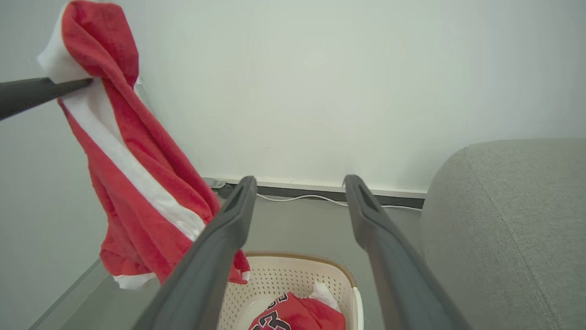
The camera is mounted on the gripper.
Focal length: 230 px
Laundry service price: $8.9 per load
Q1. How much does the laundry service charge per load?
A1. $8.9 per load

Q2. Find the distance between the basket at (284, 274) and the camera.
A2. about 19.1 inches

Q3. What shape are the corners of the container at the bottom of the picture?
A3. Rounded

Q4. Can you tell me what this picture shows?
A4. A red and white striped cloth item is held up at the left by a dark gripper, near a cream basket with more red fabric inside and a grey upholstered piece of furniture on the right.

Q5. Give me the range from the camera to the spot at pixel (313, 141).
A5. about 26.2 inches

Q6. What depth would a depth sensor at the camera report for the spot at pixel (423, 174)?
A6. about 24.9 inches

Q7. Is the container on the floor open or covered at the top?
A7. Open at the top

